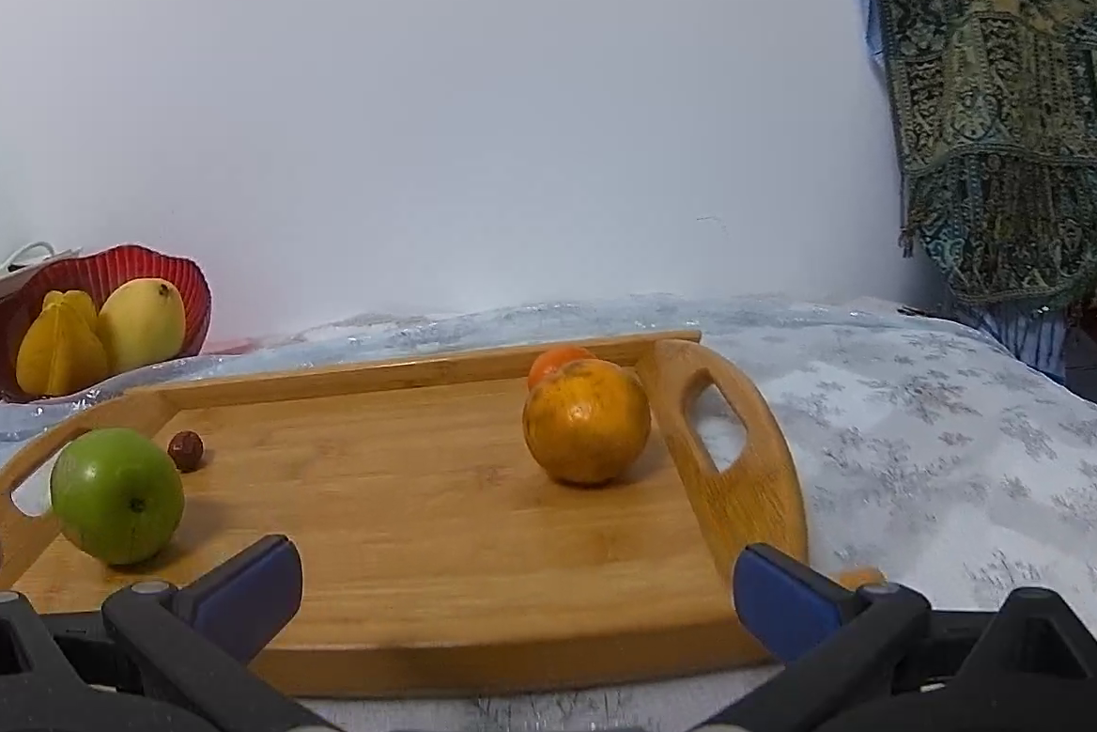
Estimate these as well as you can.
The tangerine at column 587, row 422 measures 2.0 inches across.
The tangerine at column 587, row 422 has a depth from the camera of 10.6 inches.
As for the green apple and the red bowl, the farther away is the red bowl.
